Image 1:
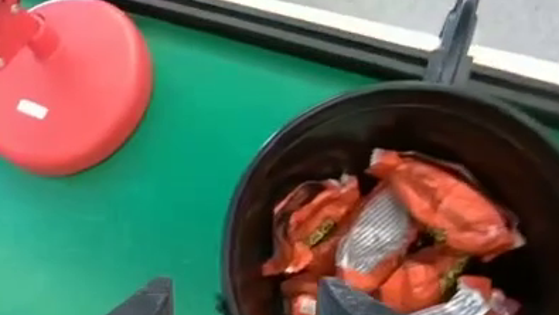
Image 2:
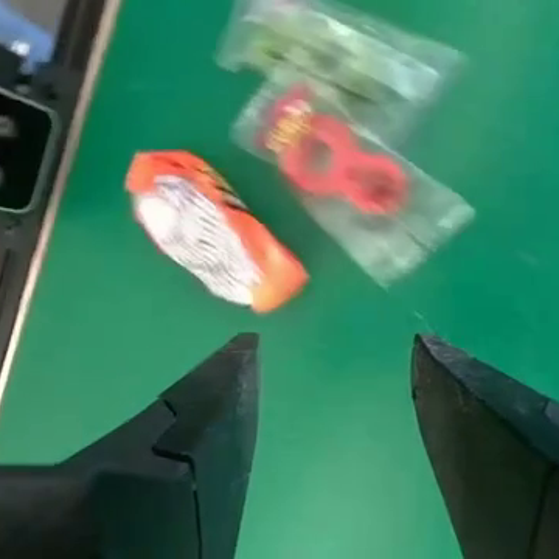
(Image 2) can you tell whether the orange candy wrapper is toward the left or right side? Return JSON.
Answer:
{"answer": "left"}
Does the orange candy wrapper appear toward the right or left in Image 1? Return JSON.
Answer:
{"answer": "right"}
